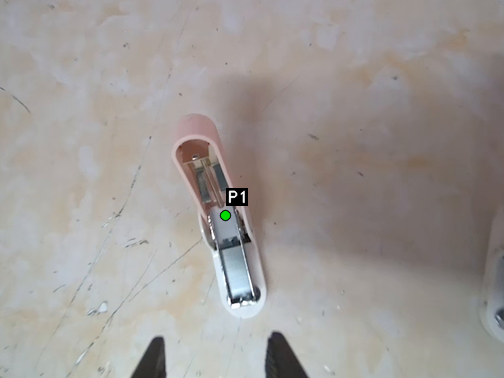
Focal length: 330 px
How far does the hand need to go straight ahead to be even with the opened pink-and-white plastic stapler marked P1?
About 9.3 cm along the axis.

